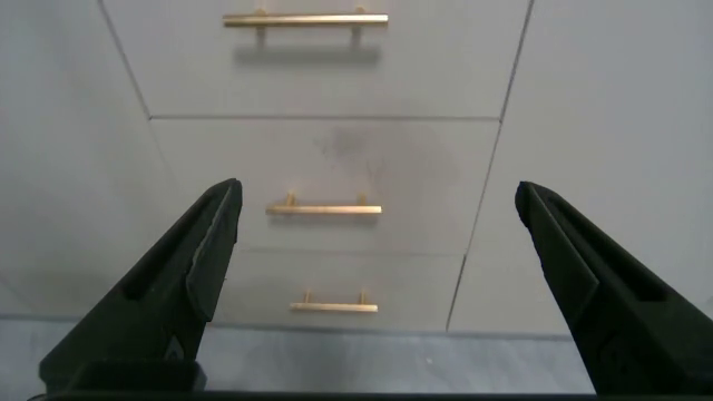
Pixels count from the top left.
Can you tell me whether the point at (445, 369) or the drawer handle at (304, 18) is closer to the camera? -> The drawer handle at (304, 18)
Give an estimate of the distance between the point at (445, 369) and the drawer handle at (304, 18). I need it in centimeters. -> Around 68 cm
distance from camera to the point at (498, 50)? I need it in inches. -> Around 14 in
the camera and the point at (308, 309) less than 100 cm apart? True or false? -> True
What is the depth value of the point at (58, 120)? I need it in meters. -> Around 0.43 m
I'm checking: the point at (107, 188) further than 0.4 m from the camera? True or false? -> True
